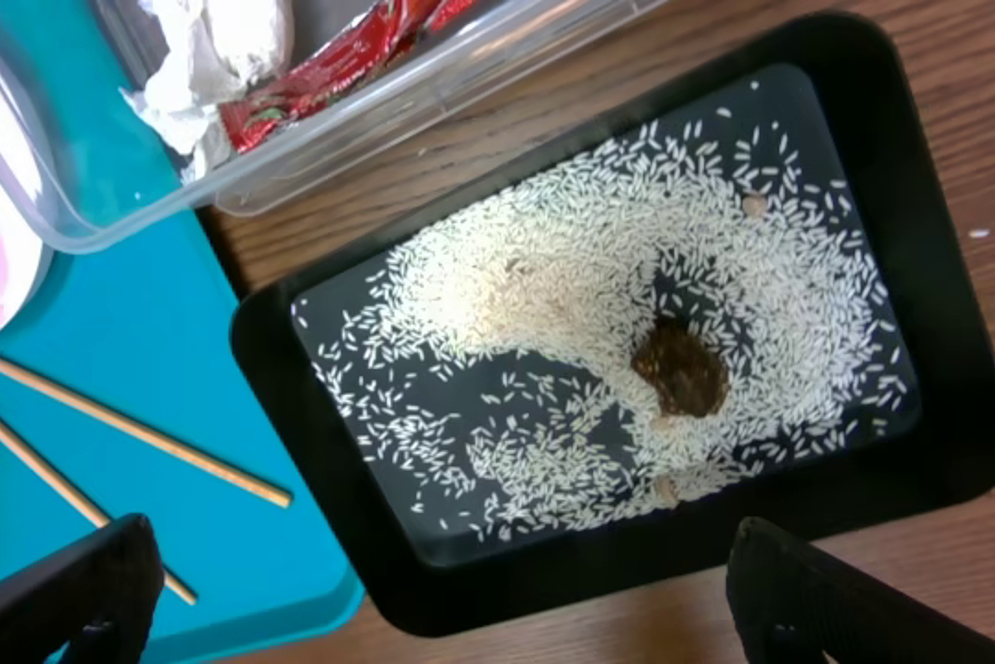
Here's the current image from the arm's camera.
- fingertip plane to the black tray at (907, 476) (centimeters): 13.0
- the black tray at (907, 476) left-right offset (centimeters): right by 19.6
